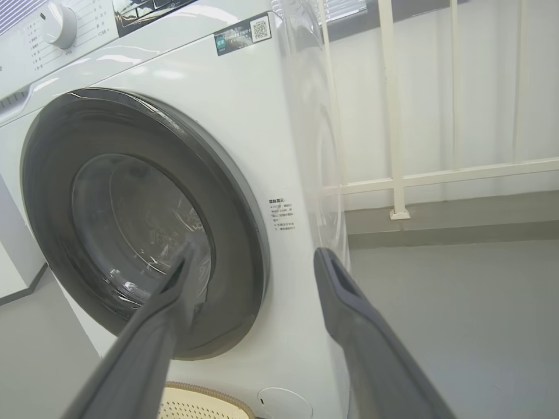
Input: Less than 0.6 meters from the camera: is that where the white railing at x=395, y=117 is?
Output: No
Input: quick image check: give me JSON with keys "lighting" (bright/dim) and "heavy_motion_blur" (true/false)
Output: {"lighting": "bright", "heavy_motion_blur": false}
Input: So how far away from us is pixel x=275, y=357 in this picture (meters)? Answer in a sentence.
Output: From the look of it, pixel x=275, y=357 is 0.476 meters from the camera.
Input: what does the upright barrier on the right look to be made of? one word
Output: Metal
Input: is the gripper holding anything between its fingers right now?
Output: No, there's nothing between the fingers.
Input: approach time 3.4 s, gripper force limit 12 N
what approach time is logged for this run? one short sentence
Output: The approach time is 3.4 s.
